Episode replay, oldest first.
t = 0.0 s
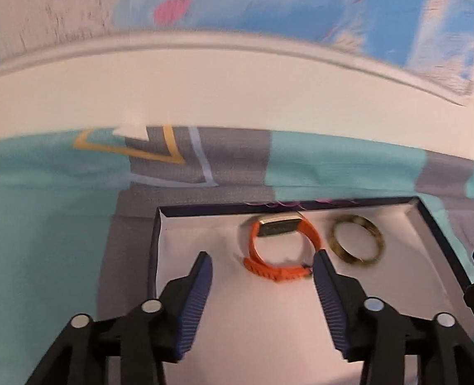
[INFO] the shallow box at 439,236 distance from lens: 21.8 cm
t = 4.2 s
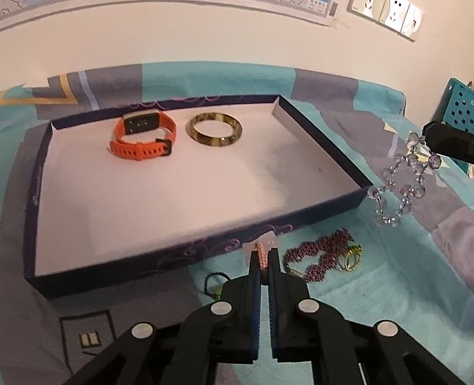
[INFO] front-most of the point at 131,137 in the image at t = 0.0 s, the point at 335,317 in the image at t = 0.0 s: The point at 335,317 in the image at t = 0.0 s
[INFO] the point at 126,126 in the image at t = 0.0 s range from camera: 27.2 cm
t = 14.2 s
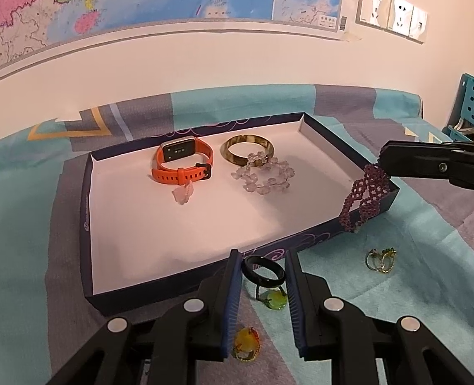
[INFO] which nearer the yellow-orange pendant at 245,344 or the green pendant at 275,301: The yellow-orange pendant
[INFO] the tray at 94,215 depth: 22.1 cm
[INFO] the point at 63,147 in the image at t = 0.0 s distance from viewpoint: 26.0 cm
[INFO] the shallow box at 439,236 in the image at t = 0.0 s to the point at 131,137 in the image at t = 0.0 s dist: 36.9 cm
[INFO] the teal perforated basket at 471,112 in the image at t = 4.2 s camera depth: 54.0 cm
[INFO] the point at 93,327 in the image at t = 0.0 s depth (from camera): 6.9 cm
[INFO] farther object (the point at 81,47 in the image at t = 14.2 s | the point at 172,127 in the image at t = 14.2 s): The point at 172,127 in the image at t = 14.2 s
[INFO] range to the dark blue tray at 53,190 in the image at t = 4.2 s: 18.7 cm
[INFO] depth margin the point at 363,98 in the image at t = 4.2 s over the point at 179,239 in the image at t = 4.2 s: 30.2 cm
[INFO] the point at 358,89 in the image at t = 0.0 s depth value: 26.0 cm
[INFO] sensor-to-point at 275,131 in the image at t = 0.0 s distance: 29.1 cm
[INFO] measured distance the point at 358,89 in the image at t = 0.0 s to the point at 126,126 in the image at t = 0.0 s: 27.7 cm
